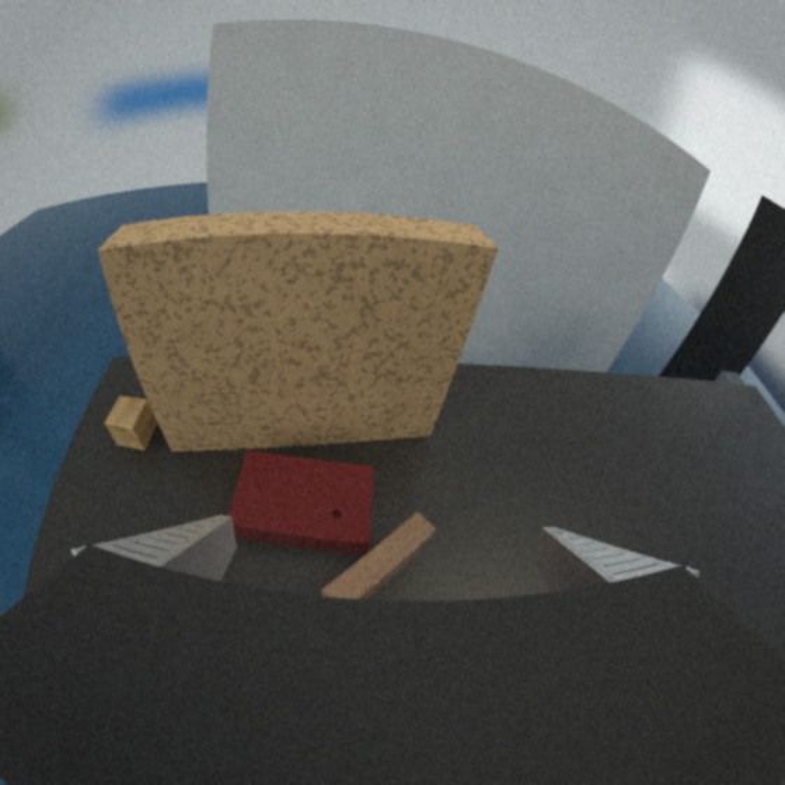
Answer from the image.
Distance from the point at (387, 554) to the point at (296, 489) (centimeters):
5.9
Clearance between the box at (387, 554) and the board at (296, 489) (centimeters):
0.5
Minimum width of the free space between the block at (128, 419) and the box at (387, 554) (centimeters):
14.2
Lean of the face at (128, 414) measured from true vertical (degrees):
90
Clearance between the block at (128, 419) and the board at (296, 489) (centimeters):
7.3
